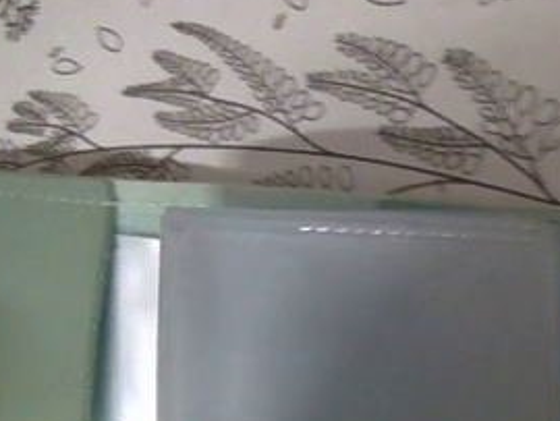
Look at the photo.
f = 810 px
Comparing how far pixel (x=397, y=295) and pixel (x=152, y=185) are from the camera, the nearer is pixel (x=397, y=295).
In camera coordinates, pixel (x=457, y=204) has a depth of 10.1 centimetres.
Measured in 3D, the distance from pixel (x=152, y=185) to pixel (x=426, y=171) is 4.4 centimetres.
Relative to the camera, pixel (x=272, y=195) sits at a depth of 11.6 centimetres.
